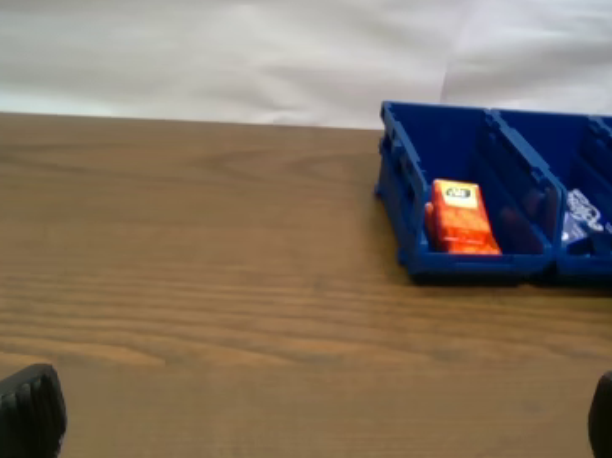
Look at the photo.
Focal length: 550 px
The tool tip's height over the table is 16.9 cm.
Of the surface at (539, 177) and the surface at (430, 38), the surface at (430, 38) is higher.
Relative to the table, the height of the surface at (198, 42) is 8.9 cm.
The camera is 24.9 cm above the table.
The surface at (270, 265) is 0.0 cm above the table.
